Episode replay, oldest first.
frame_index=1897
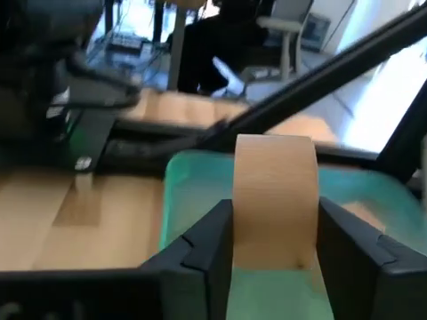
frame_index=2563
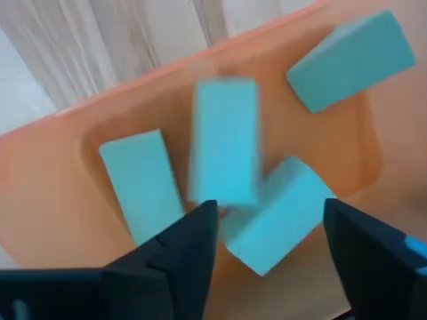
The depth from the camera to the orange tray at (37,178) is 6.5 in.
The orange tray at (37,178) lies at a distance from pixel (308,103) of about 6.1 in.
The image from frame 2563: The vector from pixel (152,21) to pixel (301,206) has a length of 4.8 in.
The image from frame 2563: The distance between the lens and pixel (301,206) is 5.7 in.
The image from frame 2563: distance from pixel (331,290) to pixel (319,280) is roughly 0.4 in
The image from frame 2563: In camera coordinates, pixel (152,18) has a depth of 6.0 in.
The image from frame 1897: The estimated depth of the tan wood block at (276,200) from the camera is 3.8 in.
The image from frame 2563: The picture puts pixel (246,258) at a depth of 5.8 in.
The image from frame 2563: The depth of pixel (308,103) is 6.4 in.
